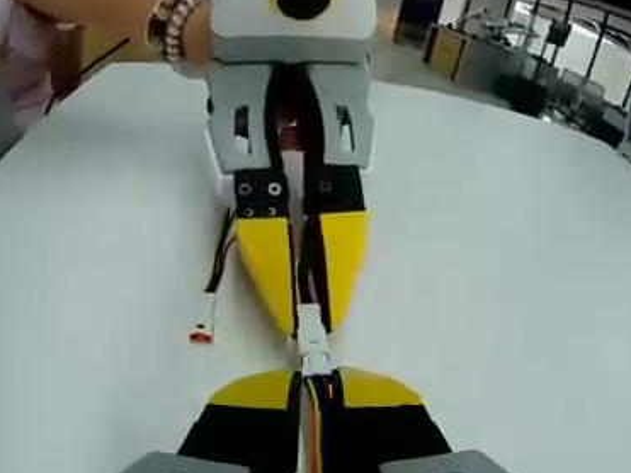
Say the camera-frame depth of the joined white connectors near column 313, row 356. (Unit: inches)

about 5.1 in

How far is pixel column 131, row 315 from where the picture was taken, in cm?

about 15.4 cm

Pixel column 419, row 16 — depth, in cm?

about 466.1 cm

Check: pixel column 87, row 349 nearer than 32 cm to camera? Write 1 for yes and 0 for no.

1

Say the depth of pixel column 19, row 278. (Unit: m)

about 0.148 m

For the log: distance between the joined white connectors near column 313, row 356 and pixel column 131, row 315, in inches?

about 3.6 in

